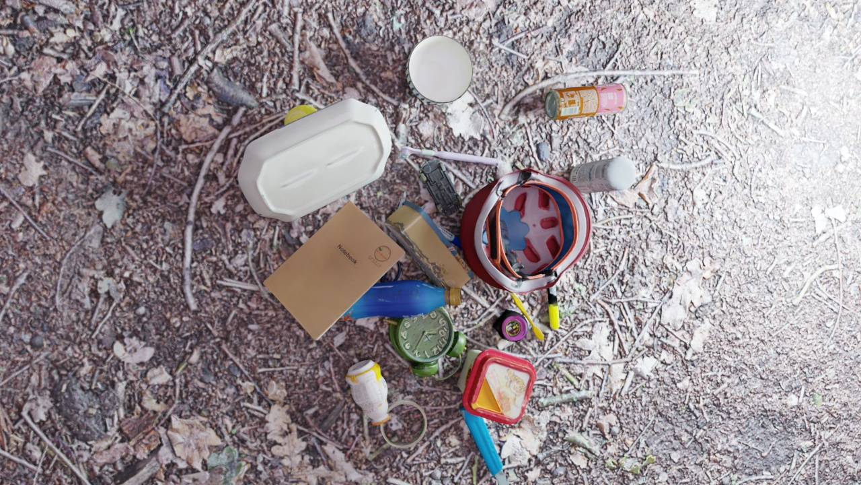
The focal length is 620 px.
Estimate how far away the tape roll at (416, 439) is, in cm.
111.9
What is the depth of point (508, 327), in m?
1.13
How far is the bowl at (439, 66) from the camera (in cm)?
108.2
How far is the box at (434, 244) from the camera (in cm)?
106.3
